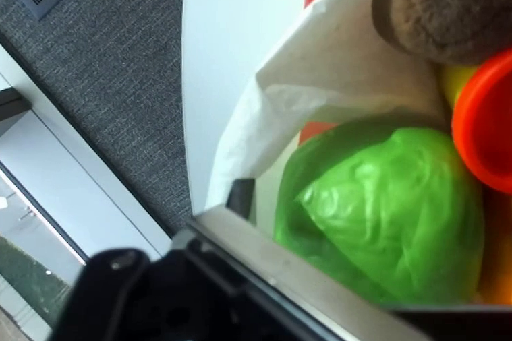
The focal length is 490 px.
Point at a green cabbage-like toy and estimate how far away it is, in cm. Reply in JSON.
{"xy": [378, 211], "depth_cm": 15.3}
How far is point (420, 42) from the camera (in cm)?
13.8
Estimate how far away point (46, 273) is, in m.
1.154
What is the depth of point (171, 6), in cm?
98.6
